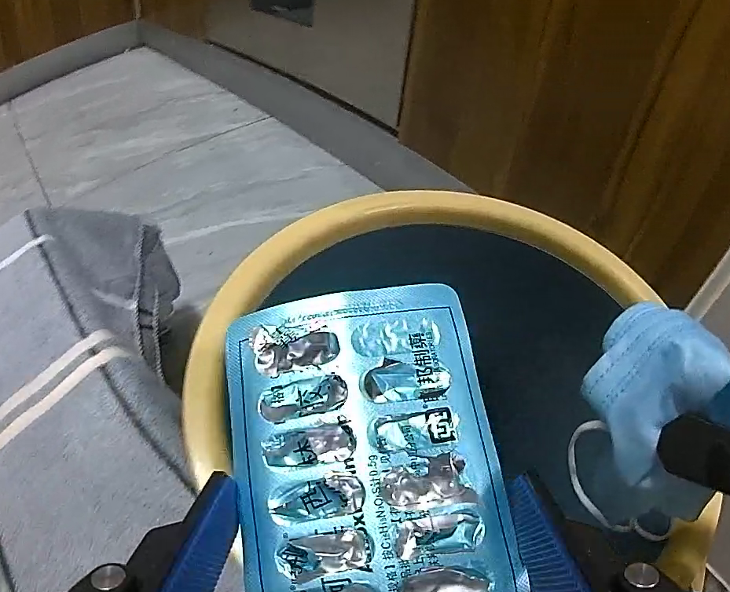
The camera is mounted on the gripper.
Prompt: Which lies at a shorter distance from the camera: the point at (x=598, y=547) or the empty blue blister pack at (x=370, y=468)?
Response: point at (x=598, y=547)

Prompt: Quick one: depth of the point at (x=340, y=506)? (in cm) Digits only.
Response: 11

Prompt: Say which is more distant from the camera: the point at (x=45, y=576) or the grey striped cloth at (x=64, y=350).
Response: grey striped cloth at (x=64, y=350)

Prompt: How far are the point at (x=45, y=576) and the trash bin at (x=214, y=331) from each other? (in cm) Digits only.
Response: 14

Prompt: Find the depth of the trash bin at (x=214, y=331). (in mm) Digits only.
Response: 203

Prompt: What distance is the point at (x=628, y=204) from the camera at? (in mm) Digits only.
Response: 429

